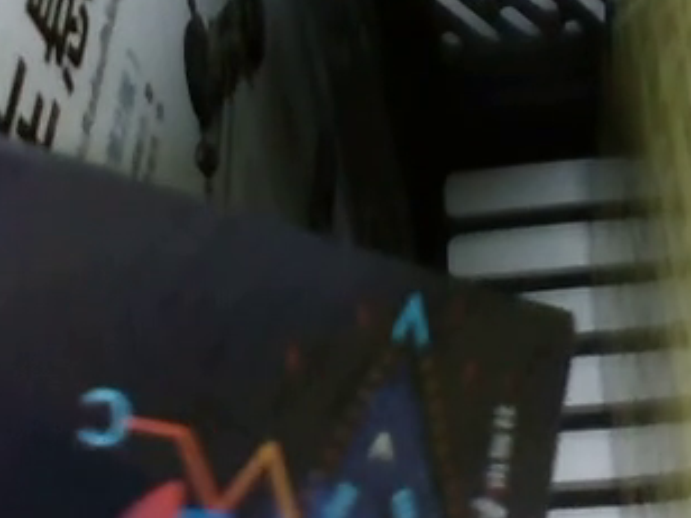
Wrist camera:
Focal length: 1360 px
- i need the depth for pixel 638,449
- 33.5cm.
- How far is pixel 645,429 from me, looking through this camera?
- 31.6cm.
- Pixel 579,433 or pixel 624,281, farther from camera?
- Pixel 579,433.
